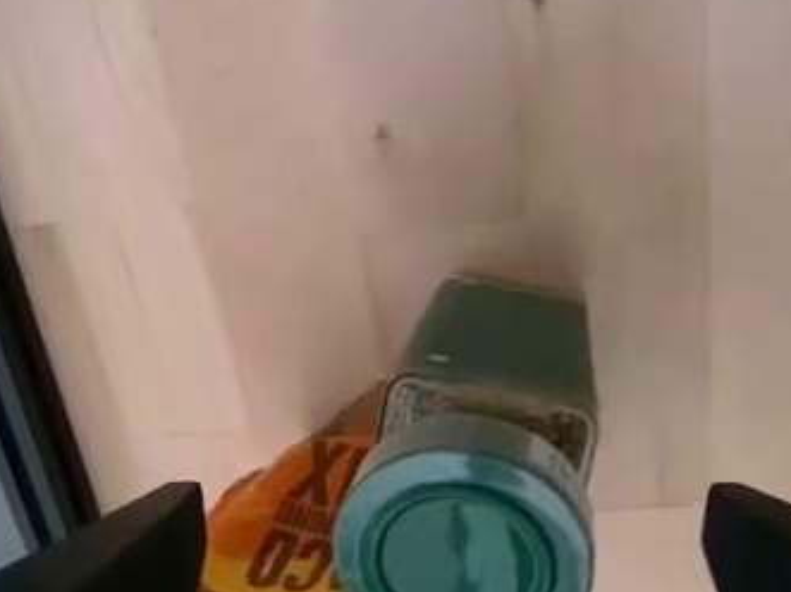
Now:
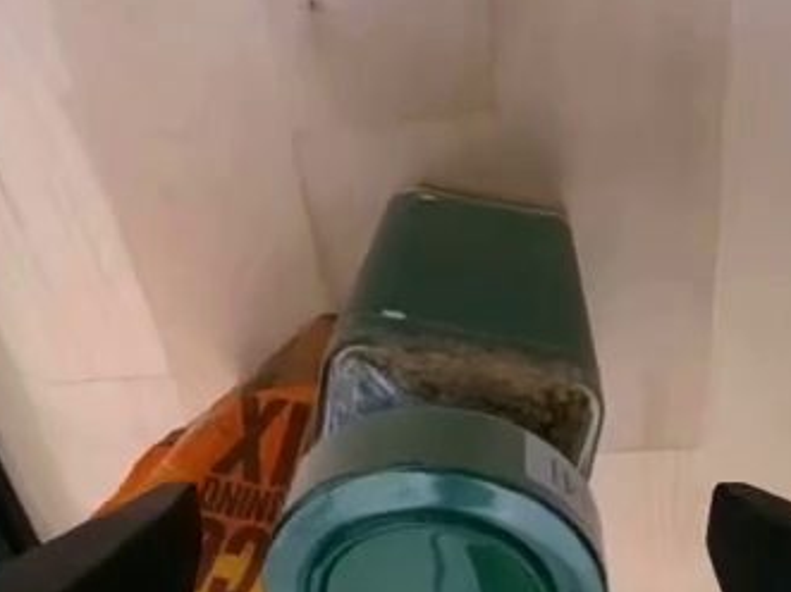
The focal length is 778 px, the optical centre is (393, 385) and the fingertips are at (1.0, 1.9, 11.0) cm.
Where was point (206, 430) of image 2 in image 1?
[282, 466]
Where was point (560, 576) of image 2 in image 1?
[556, 539]
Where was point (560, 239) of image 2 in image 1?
[577, 315]
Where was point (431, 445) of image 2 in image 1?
[460, 435]
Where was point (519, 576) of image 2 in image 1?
[526, 539]
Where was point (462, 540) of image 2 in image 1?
[484, 507]
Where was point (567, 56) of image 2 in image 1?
[581, 174]
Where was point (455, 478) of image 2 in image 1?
[478, 459]
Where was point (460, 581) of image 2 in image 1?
[482, 542]
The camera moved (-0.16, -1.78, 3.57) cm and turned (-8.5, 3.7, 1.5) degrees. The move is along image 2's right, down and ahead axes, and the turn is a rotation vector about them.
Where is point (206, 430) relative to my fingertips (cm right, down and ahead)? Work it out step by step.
Same point in image 1: (282, 466)
Lens distortion: small
Corrected for the turn = (282, 466) rotated by (8.5, -3.7, -1.5) degrees = (231, 354)
Shift in y = 354 - 430 = -76 px
Pixels from centre = 354 - 385 = -31 px
Depth = (focal length * move down - pixels from centre * move ahead) / shift = (778 * (-1.78) - (-31) * 3.57) / (-76) = (-1384.84 - (-110.67)) / (-76) = -1274.17 / (-76) = 16.8 cm
Right of the camera = (x - centre x) * depth / focal length = (206 - 393) * 16.8 / 778 = -4.0 cm
Down from the camera = (y - centre y) * depth / focal length = (430 - 385) * 16.8 / 778 = 1.0 cm
Offset = (right, down, depth) - fingertips = (-4.0, 1.0, 16.8) - (1.0, 1.9, 11.0) = (-5.0, -0.9, 5.8) cm
Would closing now pinch that exact spot? no
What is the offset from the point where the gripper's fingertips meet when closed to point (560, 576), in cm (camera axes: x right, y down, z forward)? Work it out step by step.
Same point in image 1: (556, 539)
Lens distortion: small
Corrected for the turn = (556, 539) rotated by (8.5, -3.7, -1.5) degrees = (504, 417)
Shift in y = 417 - 576 = -159 px
Pixels from centre = 417 - 385 = 32 px
Depth = (focal length * move down - pixels from centre * move ahead) / shift = (778 * (-1.78) - 32 * 3.57) / (-159) = (-1384.84 - 114.24) / (-159) = -1499.08 / (-159) = 9.4 cm
Right of the camera = (x - centre x) * depth / focal length = (560 - 393) * 9.4 / 778 = 2.0 cm
Down from the camera = (y - centre y) * depth / focal length = (576 - 385) * 9.4 / 778 = 2.3 cm
Offset = (right, down, depth) - fingertips = (2.0, 2.3, 9.4) - (1.0, 1.9, 11.0) = (1.0, 0.4, -1.6) cm
Would closing now pinch that exact spot? yes
